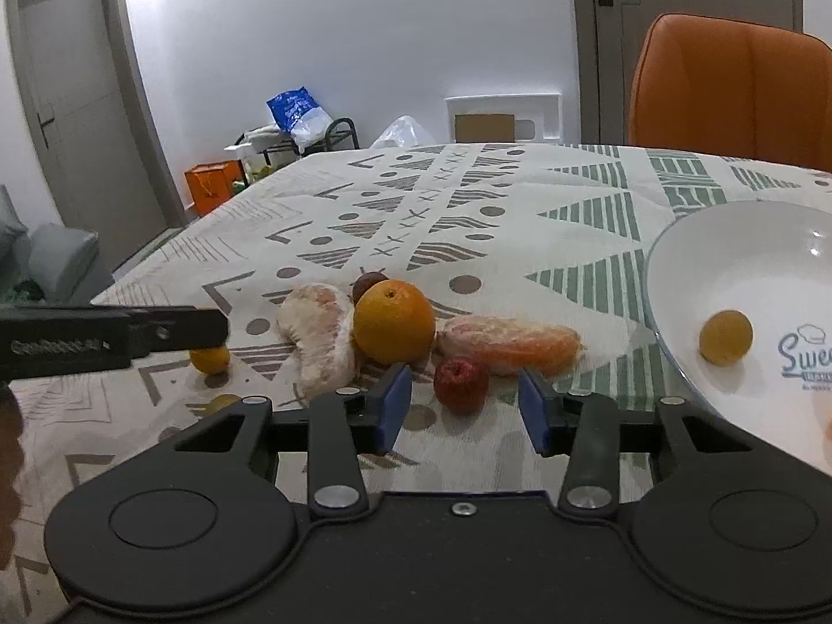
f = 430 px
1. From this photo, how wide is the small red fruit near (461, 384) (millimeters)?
about 24 mm
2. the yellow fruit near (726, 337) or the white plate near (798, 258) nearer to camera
the yellow fruit
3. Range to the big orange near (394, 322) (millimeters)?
about 199 mm
